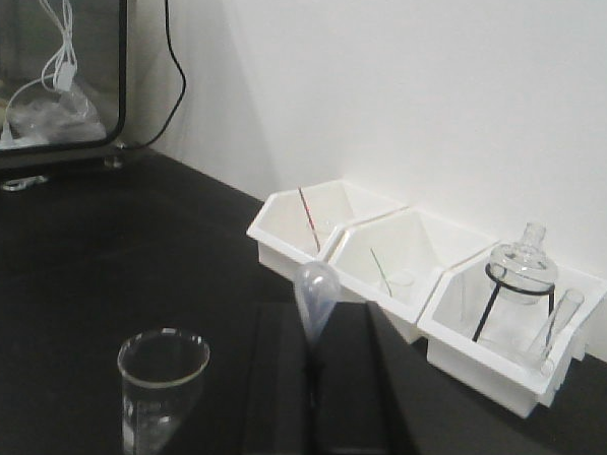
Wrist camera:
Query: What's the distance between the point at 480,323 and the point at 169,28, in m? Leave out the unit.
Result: 1.019
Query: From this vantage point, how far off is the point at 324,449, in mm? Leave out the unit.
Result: 75
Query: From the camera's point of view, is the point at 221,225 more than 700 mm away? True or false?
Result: true
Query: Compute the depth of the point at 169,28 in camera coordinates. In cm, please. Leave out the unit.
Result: 122.4
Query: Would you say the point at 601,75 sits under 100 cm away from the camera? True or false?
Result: true
